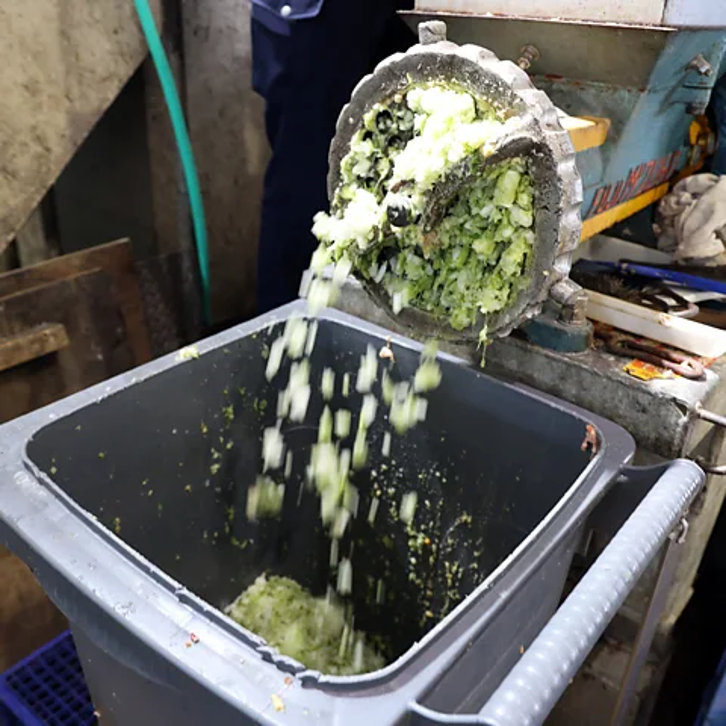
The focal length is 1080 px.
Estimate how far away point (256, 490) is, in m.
1.178
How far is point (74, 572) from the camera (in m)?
0.778
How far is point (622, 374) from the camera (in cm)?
94.0
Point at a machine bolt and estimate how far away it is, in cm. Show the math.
Location: (570, 301)
Edges: (561, 280), (580, 324)
Span in the image = √((580 - 561)² + (324 - 280)²) = 48 px
True span ≈ 4.0 cm
Depth = focal length × true span / span in the image = 1080 × 4.0 / 48 = 90.0 cm
